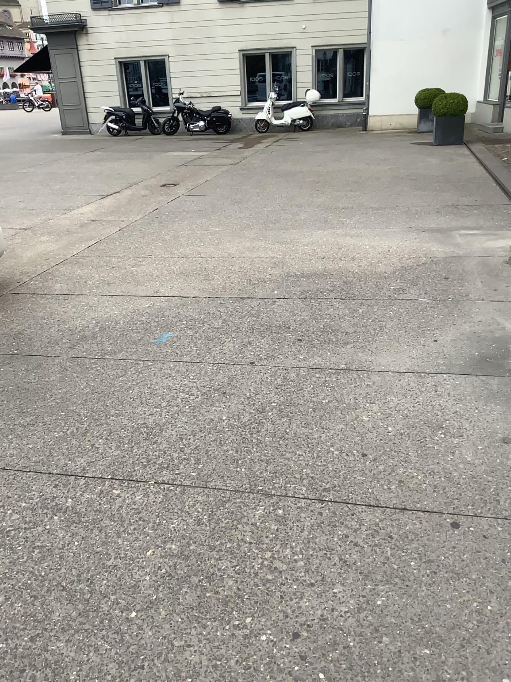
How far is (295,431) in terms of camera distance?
2703 mm

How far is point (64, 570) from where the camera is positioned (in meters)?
2.01

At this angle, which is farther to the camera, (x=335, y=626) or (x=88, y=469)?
(x=88, y=469)

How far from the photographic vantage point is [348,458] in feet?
8.16

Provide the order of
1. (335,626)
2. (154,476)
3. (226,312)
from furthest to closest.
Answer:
(226,312)
(154,476)
(335,626)

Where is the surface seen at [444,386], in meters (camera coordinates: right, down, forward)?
(1.00, 0.28, 2.98)

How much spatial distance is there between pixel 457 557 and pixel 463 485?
39 centimetres

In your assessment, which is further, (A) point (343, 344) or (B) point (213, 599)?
(A) point (343, 344)

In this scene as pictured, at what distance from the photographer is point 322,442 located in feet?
8.56

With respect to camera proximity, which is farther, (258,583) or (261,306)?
(261,306)

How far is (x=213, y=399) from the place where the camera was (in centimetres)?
303

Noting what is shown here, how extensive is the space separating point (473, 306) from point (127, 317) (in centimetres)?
249

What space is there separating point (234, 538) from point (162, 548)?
26cm

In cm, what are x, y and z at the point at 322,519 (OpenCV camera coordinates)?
(26, 71, 215)

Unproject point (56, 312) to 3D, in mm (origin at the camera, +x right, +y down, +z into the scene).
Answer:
(-1557, -171, 4441)

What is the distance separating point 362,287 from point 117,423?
7.68 feet

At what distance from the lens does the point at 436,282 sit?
14.5 feet

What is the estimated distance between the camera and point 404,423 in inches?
106

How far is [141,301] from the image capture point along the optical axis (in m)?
4.52

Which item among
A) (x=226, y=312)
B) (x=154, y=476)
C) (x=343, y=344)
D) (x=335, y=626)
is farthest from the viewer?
(x=226, y=312)

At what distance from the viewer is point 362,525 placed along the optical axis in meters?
2.11

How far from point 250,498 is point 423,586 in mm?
738

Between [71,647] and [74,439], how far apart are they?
1170 millimetres
